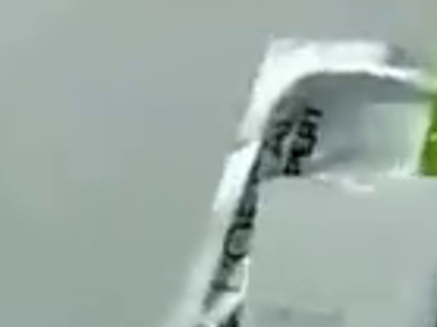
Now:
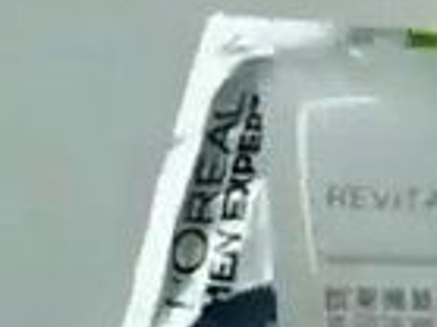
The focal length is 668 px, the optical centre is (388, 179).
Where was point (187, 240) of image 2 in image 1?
[239, 233]
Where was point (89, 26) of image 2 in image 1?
[169, 48]
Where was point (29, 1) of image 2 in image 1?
[119, 26]
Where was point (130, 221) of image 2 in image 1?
[190, 214]
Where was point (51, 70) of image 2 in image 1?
[134, 85]
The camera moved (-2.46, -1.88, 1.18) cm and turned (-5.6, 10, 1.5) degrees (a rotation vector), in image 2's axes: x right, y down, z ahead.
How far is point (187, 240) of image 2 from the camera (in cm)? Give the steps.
In image 1: (239, 233)
Lens distortion: too large to triangulate
Depth by eye ≈ 18.0 cm
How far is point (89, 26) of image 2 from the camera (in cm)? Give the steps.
In image 1: (169, 48)
Lens distortion: too large to triangulate
Depth by eye ≈ 21.4 cm
